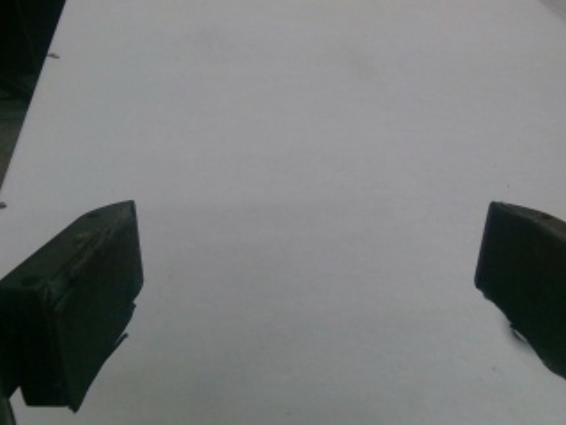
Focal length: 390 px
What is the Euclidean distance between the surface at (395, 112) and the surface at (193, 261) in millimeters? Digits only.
156
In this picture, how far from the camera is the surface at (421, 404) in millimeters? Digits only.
131
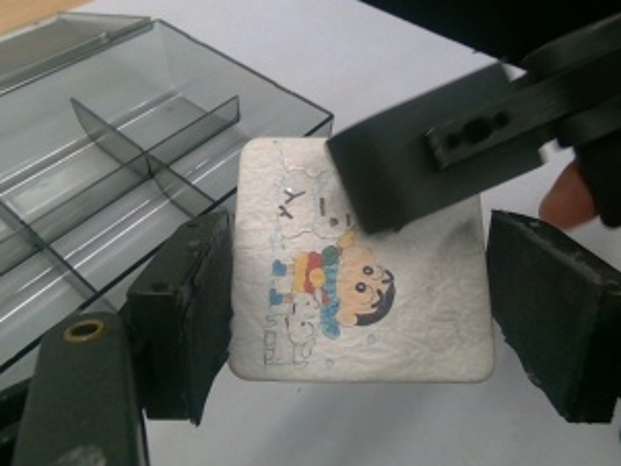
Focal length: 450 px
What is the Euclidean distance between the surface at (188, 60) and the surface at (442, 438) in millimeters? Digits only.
224
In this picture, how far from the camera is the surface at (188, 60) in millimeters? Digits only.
248
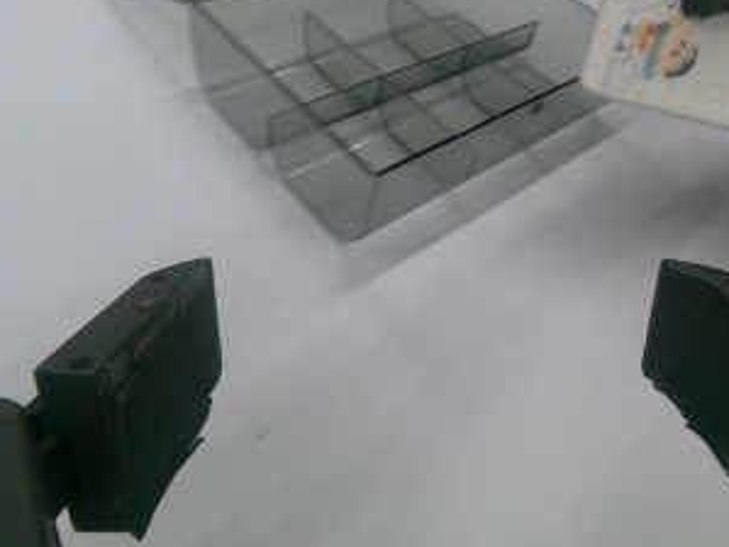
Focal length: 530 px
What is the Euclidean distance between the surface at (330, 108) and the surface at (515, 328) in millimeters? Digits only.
121
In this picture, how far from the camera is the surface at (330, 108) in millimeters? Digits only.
230
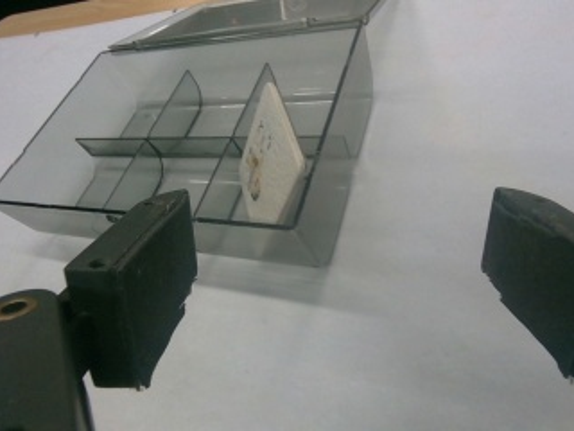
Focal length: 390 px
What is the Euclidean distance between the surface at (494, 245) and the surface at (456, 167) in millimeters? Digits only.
100
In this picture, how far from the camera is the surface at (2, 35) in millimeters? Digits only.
545
